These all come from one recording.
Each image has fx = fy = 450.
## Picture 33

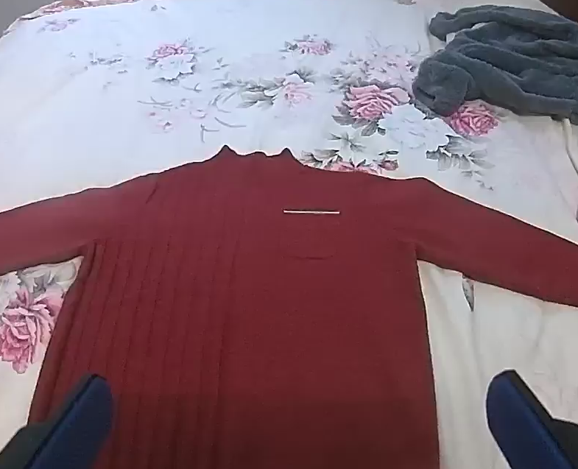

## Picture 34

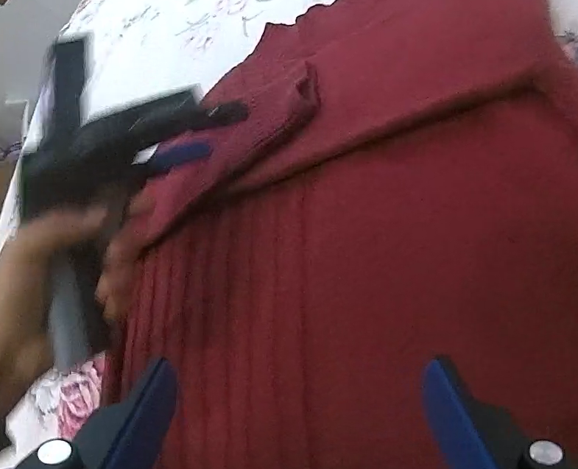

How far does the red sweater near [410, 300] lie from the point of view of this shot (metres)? 0.251 m
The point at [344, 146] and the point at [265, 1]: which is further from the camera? the point at [265, 1]
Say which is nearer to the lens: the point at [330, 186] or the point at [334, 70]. the point at [330, 186]
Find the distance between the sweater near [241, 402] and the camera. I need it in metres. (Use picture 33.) 0.472 m
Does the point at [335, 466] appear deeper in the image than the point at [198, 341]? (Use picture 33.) no
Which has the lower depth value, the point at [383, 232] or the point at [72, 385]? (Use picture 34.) the point at [383, 232]
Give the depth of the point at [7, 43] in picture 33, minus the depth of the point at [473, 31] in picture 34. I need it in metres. 0.933 m
